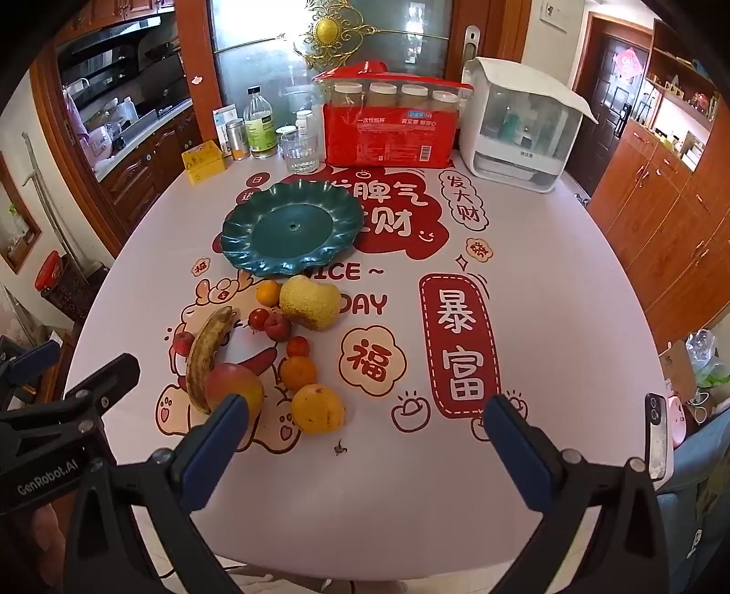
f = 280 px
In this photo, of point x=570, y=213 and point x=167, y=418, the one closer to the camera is point x=167, y=418.
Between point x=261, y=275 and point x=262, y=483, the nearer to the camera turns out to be point x=262, y=483.
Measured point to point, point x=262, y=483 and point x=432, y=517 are 0.188m apart.
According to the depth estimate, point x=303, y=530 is 0.224m from the camera.
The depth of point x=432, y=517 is 0.235m.
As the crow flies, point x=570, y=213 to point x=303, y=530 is 0.816m.
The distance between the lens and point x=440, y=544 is 0.217m.
